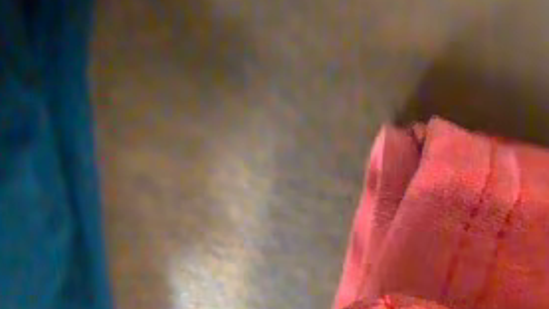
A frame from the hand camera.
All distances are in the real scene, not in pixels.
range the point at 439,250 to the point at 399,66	4.2 cm
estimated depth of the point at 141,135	16.3 cm
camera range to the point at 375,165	14.6 cm
